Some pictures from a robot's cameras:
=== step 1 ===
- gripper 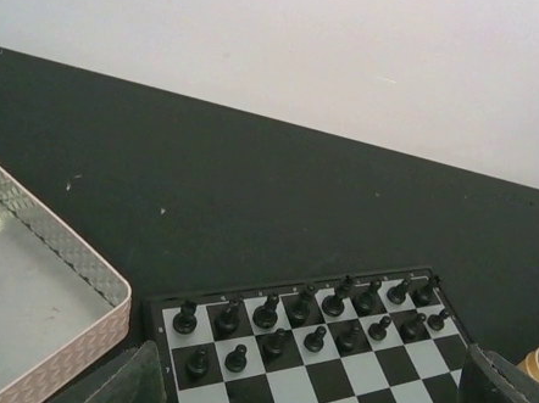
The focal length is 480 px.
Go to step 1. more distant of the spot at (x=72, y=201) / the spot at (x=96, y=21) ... The spot at (x=96, y=21).
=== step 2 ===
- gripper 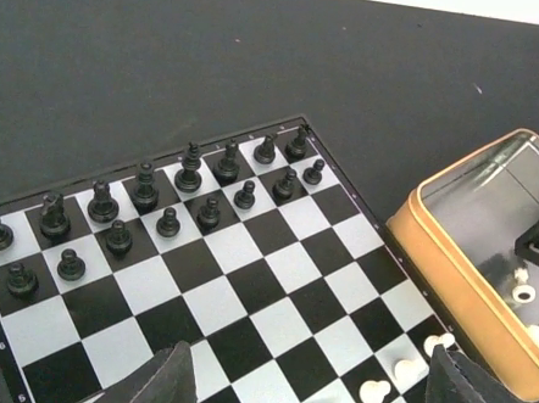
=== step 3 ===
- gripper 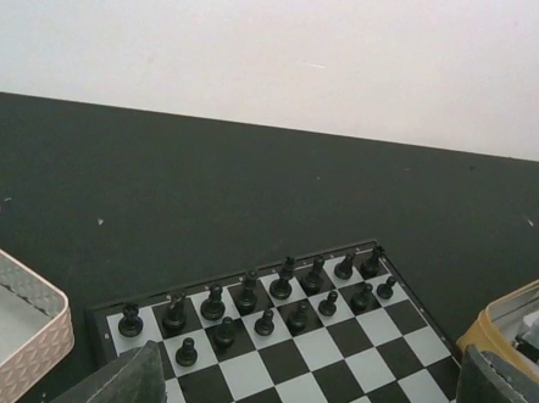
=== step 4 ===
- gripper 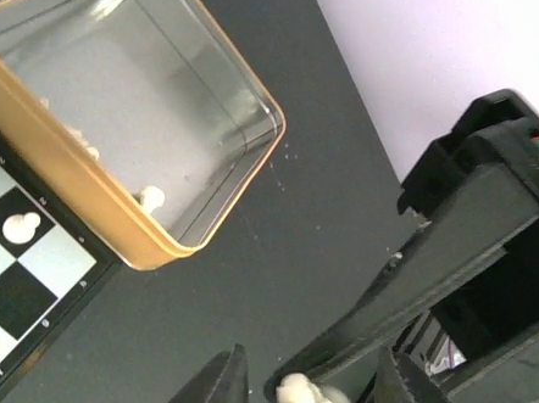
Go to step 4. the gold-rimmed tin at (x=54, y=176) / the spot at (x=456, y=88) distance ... 55 centimeters.
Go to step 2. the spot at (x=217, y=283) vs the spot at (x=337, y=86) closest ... The spot at (x=217, y=283).
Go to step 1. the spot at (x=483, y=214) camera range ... 58 centimeters.
